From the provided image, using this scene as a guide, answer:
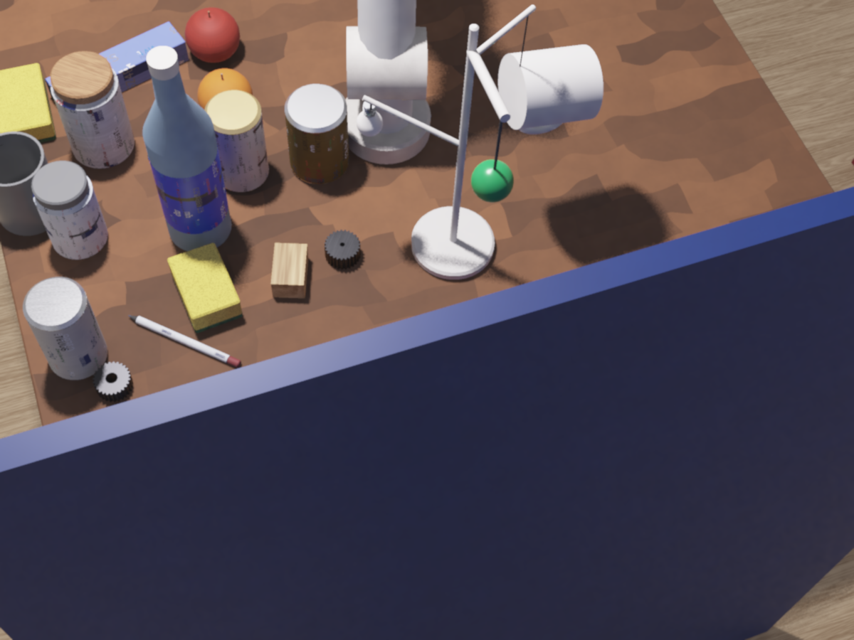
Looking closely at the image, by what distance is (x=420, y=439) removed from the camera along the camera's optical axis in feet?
2.776

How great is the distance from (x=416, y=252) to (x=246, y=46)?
15.77 inches

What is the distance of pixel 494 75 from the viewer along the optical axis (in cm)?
160.6

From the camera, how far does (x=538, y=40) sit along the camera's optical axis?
5.379 feet

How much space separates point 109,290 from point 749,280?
0.848 metres

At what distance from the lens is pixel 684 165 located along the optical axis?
1.544 m

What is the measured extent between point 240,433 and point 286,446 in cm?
4.8

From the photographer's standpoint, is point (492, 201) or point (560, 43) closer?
point (492, 201)

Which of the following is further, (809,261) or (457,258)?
(457,258)

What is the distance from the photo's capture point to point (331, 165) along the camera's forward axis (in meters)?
1.476

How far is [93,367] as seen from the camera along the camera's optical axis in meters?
1.353

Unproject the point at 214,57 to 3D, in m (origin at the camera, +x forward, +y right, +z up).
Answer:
(1.567, -0.275, 0.339)

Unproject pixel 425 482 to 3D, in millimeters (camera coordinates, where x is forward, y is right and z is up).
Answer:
(922, -1, -124)

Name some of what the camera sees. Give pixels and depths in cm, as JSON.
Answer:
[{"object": "gear", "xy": [111, 375], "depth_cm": 135.4}, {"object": "jar", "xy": [69, 210], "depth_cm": 135.7}]

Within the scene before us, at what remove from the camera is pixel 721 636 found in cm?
203.3

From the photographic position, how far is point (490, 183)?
3.907 feet

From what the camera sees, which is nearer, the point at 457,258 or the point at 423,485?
the point at 423,485

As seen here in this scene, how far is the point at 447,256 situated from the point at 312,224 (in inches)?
6.79
